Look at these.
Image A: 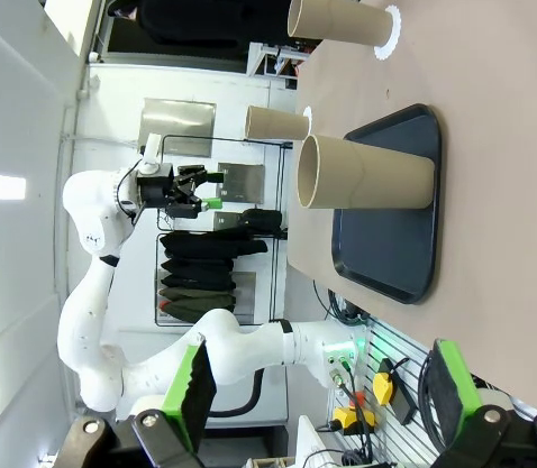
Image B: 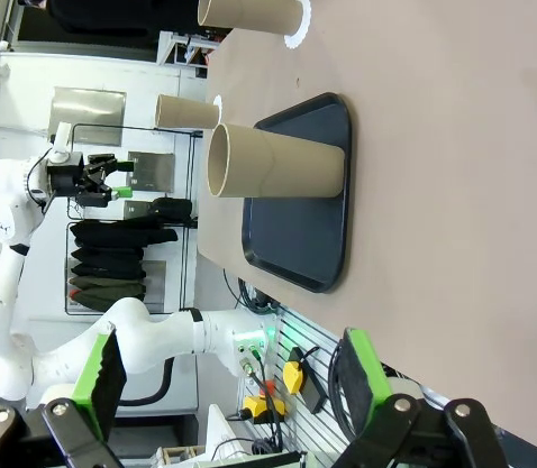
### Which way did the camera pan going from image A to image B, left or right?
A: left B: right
B

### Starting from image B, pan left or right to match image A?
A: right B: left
B

